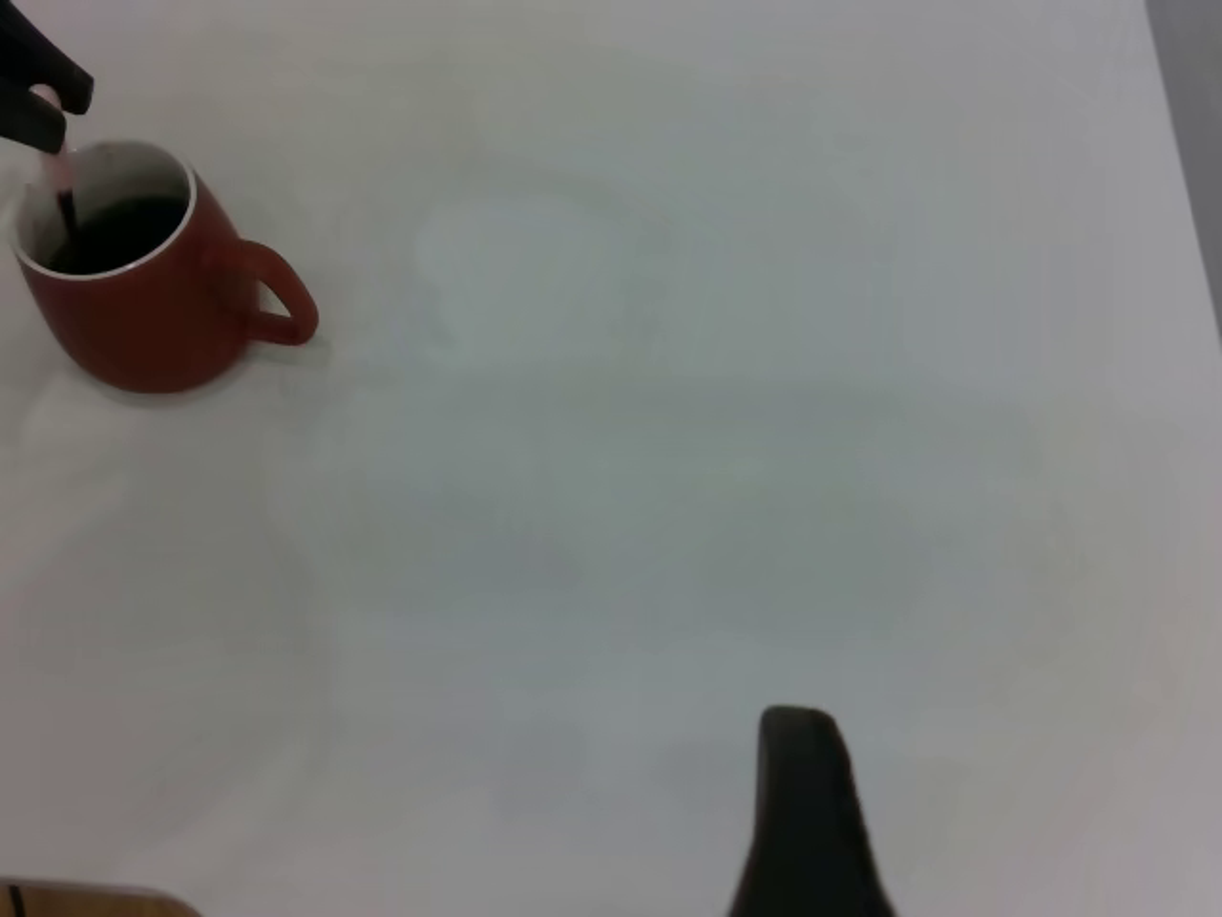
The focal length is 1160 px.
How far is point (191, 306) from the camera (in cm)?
53.4
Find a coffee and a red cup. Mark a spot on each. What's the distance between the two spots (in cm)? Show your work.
Coffee: pixel (117, 237), depth: about 57.2 cm
Red cup: pixel (159, 323), depth: about 53.0 cm
Offset in the image plane: about 5.9 cm
Depth offset = 57.2 - 53.0 = 4.2 cm
Distance = sqrt(offset in the image plane^2 + depth offset^2) = sqrt(5.9^2 + 4.2^2) = 7.2 cm
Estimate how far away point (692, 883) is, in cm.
46.0
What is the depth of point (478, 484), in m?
0.55
